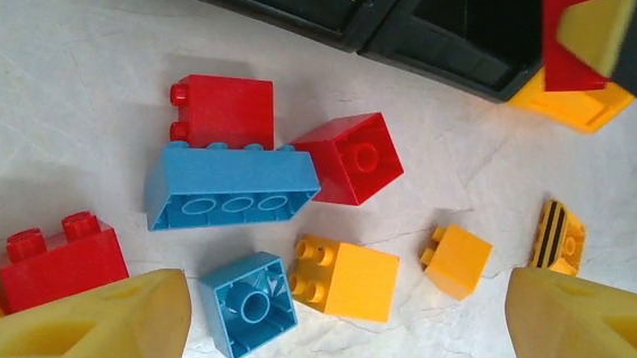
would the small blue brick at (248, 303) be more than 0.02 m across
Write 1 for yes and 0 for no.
1

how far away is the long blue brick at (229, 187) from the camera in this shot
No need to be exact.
around 0.17 m

